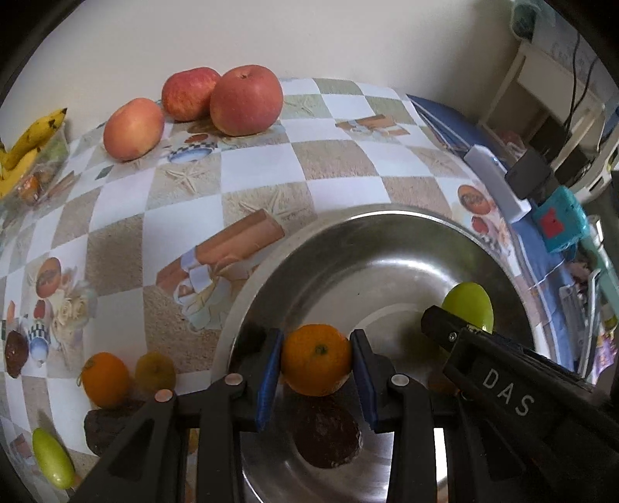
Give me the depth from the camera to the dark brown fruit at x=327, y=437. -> About 97 millimetres
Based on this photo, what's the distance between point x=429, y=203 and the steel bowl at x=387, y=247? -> About 77 millimetres
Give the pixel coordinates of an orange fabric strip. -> I don't see an orange fabric strip.
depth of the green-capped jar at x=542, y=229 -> The camera can't see the green-capped jar from here.
